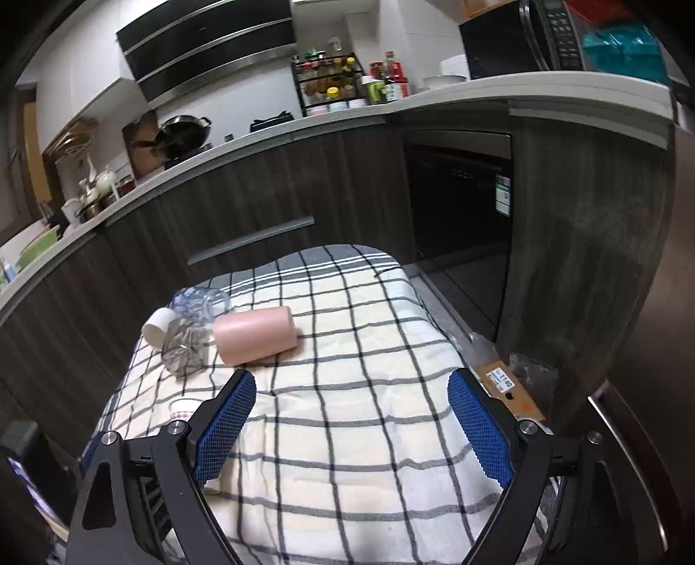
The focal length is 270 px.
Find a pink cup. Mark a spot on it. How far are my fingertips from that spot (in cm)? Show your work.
Where the fingertips would meet: at (353, 372), depth ≈ 12.9 cm
Pink cup: at (254, 334), depth ≈ 32.9 cm
Forward = object depth − fingertip depth = 32.9 − 12.9 = 20.0 cm
Right of the fingertips ≈ -12.6 cm
Down from the fingertips ≈ 1.0 cm
Total distance = √(forward² + right² + down²) = √(20.0² + (-12.6)² + 1.0²) = 23.7 cm
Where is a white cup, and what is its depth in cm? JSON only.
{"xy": [155, 328], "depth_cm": 38.6}
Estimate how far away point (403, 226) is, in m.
1.118
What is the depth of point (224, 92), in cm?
104.1
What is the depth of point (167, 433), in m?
0.062
